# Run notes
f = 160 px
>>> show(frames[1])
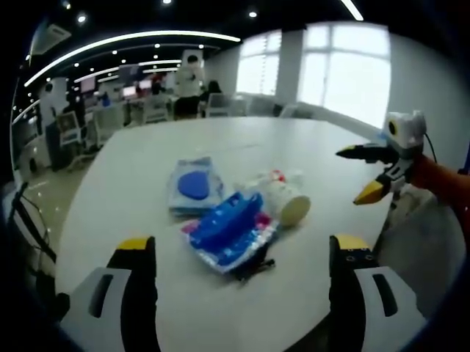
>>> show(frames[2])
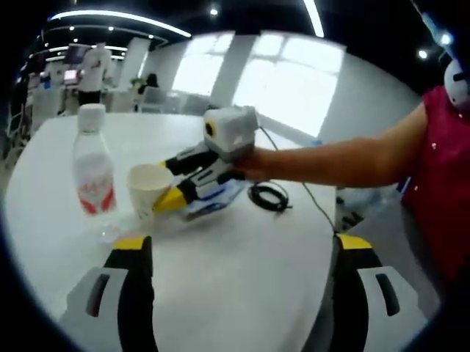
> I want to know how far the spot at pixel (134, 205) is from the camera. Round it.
~18 cm
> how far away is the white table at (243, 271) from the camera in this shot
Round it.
~19 cm
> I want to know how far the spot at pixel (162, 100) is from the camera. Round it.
~234 cm
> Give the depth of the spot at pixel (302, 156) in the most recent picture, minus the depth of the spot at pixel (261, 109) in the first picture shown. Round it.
-234 cm
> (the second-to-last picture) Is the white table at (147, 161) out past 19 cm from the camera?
Yes
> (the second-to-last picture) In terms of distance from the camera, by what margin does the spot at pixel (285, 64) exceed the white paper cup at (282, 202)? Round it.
~242 cm
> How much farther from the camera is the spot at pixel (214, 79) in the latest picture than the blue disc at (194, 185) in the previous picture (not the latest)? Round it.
268 cm
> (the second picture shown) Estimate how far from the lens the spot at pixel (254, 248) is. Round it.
~25 cm
